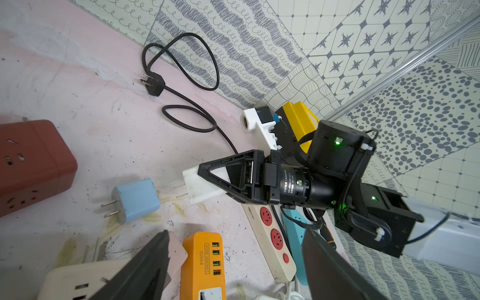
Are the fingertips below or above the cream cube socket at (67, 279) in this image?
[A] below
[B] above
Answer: B
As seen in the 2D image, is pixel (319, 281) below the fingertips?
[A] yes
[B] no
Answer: A
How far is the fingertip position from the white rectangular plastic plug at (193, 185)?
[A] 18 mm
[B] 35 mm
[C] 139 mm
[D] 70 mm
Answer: C
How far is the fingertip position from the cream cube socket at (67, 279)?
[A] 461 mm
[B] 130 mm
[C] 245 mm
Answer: B
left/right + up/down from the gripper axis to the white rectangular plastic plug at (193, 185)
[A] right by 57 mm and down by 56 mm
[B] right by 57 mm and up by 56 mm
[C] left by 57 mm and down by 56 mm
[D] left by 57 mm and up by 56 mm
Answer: C
